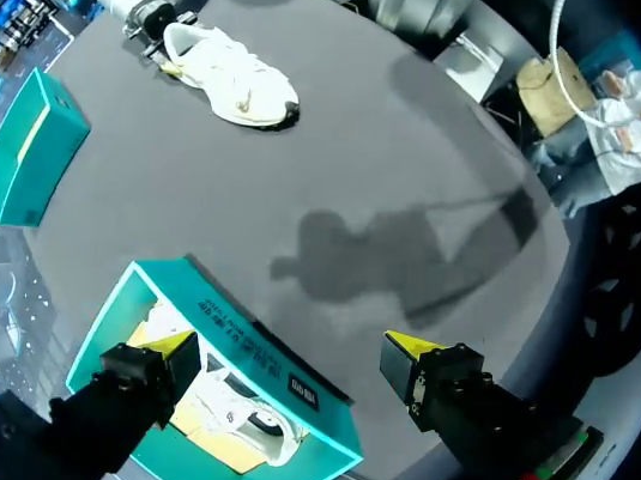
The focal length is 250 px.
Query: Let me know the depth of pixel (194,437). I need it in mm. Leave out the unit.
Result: 334
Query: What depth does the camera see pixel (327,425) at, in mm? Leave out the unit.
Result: 257
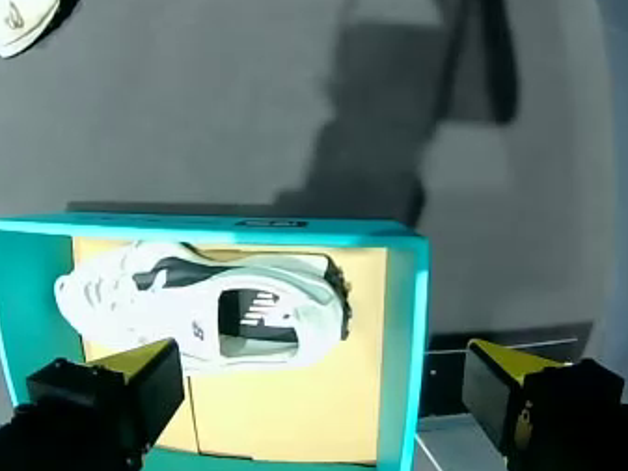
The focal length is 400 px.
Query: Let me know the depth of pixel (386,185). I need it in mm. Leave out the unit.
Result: 377
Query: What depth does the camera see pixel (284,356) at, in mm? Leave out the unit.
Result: 299
